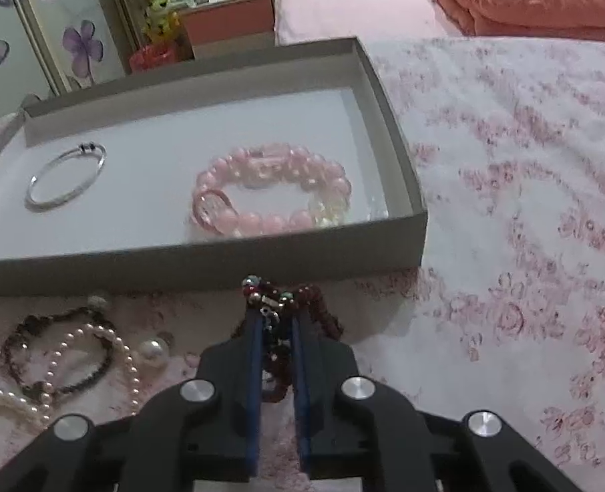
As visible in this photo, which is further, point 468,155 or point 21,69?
point 21,69

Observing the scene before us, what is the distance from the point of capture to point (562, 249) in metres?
0.177

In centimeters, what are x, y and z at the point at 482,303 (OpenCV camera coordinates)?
(7.9, 2.6, 16.7)

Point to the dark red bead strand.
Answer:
[318,305]

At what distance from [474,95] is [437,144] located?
75mm

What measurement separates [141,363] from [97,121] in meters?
0.257

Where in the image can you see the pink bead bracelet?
(272,199)

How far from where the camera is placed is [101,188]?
0.861 ft

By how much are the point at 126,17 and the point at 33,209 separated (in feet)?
7.207

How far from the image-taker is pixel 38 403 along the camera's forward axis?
155 millimetres

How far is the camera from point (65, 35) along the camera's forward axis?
1.388 metres

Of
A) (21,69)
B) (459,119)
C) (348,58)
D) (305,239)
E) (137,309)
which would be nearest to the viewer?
(305,239)

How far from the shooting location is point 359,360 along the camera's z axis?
15.9 centimetres

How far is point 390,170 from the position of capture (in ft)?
0.722

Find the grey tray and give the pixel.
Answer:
(171, 273)

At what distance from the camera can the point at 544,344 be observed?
5.81 inches

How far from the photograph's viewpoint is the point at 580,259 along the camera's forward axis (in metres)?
0.171

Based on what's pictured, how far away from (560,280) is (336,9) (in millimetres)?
1460

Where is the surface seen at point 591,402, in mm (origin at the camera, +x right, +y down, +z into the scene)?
(116, 65, 126)

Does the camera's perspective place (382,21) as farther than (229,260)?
Yes
